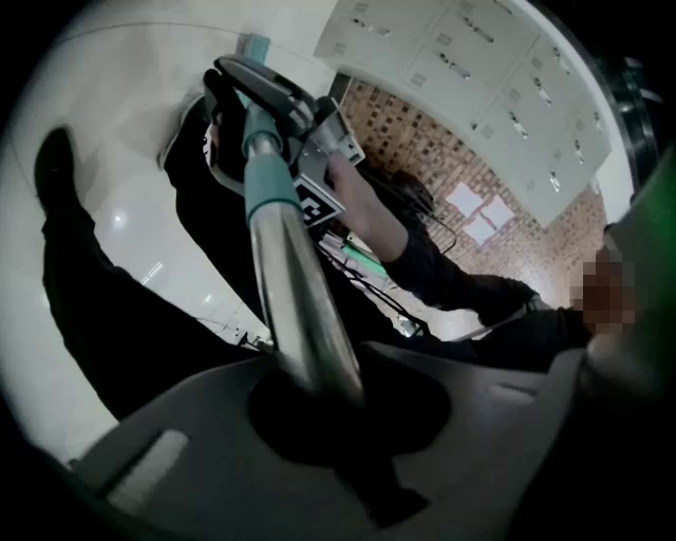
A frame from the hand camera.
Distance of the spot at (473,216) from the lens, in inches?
42.1 in.
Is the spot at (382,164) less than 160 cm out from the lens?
Yes
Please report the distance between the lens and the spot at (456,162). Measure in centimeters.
Estimated at 84.7 cm.
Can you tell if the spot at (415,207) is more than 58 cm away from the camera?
Yes
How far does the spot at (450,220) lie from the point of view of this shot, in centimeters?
Looks like 118.6 cm.
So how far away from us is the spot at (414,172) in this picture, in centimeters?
The depth is 101.5 cm.
